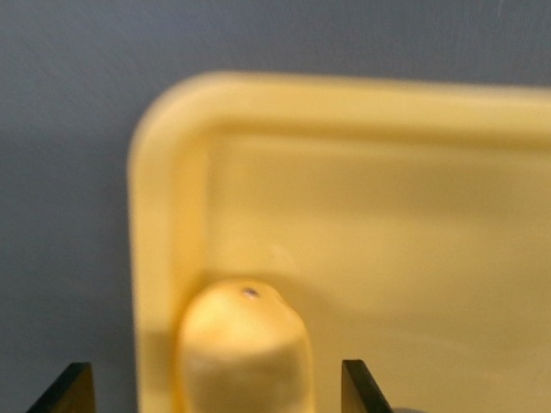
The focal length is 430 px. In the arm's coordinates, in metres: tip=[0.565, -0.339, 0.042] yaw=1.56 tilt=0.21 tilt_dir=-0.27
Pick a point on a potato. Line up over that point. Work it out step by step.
Potato: pixel (245, 375)
Where the gripper would land: (218, 389)
Error right in the picture ≈ 0.010 m
Error up in the picture ≈ 0.007 m
Picture right, in the arm's axes = (cos(yaw), sin(yaw)) = (cos(1.56), sin(1.56)) = (0.011, 1.000)
Picture up, in the arm's axes = (-sin(yaw), cos(yaw)) = (-1.000, 0.011)
Move = error right × picture right + error up × picture up = 0.010 × (0.011, 1.000) + 0.007 × (-1.000, 0.011) = (-0.007, 0.010) m
Goal = tip + move = (0.565, -0.339) + (-0.007, 0.010) = (0.558, -0.329) m
Distance to move = √((-0.007)² + 0.010²) = 0.012 m
Lined up before moving (within 0.02 m)? 0.012 < 0.02, so yes
